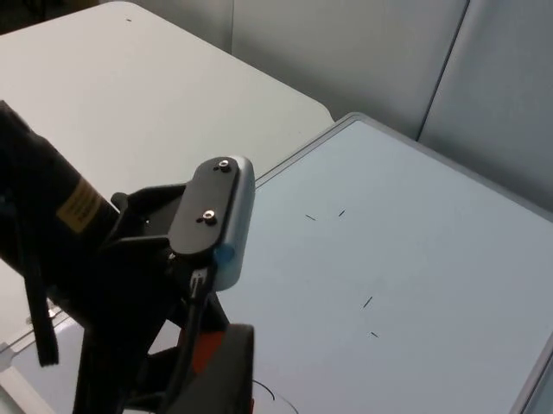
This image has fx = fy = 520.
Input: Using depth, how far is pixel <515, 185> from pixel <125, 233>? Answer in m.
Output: 0.633 metres
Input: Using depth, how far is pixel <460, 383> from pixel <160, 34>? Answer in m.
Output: 0.760 metres
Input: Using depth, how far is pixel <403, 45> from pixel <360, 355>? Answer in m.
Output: 0.456 metres
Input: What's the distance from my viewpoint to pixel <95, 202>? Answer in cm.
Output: 25.8 centimetres
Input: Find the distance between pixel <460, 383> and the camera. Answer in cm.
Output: 50.6 centimetres
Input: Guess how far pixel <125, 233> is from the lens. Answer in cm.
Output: 27.1 centimetres
